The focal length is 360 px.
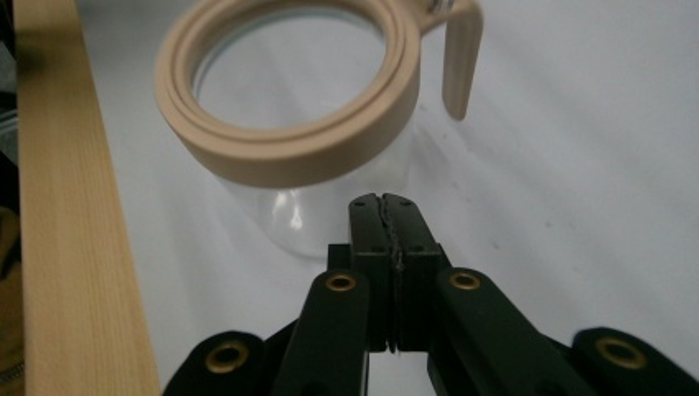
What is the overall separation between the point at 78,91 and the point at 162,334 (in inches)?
7.50

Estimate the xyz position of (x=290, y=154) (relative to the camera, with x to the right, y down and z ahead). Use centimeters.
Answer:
(-1.4, -1.0, 8.6)

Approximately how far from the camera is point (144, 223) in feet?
0.610

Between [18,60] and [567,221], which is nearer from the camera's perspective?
[567,221]

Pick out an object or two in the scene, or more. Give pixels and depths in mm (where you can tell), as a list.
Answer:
- ring [297,106]
- glass wall [289,215]
- wooden edge strip [66,248]: 196 mm

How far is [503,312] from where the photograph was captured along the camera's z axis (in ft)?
0.199

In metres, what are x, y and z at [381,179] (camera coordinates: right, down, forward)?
(0.016, -0.009, 0.180)

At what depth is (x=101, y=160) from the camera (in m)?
0.216

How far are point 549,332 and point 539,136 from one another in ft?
0.319

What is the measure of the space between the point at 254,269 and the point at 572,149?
0.168m

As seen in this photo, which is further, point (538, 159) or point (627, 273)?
point (538, 159)

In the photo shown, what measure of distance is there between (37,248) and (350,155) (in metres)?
0.209

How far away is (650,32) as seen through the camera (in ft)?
0.680

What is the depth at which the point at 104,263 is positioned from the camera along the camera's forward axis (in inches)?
7.41

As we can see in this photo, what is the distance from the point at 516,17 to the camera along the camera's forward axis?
223mm

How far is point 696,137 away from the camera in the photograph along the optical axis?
17.5 cm

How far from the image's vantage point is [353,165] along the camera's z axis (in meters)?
0.095

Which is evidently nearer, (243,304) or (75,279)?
(243,304)
